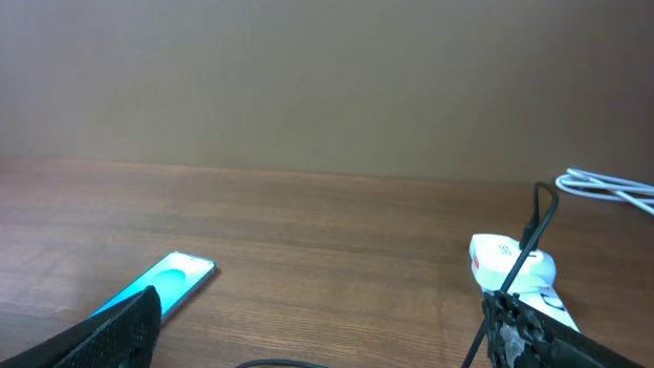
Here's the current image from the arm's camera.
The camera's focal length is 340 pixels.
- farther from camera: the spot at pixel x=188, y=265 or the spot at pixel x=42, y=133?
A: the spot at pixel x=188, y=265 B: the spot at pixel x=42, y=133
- B
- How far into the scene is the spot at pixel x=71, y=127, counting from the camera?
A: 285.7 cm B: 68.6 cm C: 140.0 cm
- B
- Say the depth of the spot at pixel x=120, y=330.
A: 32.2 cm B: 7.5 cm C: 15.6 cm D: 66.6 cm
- B
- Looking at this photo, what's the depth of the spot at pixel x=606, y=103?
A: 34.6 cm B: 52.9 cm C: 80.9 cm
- B
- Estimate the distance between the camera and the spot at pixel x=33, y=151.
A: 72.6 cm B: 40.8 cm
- A
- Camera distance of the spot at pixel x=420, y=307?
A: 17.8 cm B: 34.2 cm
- B
